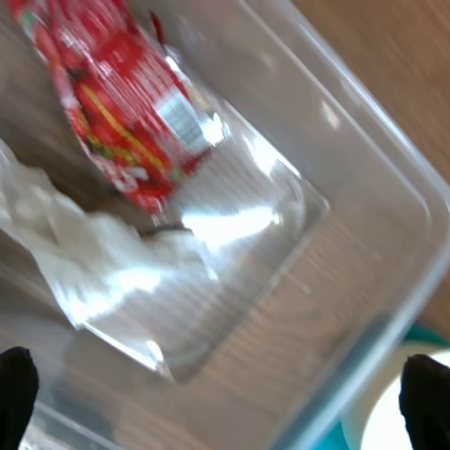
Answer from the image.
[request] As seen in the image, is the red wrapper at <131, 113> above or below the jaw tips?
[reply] above
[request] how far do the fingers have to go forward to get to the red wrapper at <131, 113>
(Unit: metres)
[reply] 0.131 metres
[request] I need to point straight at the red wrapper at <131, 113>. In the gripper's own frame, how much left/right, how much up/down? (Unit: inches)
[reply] left 1.7 inches; up 1.4 inches
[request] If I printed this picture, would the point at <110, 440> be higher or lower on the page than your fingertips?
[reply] lower
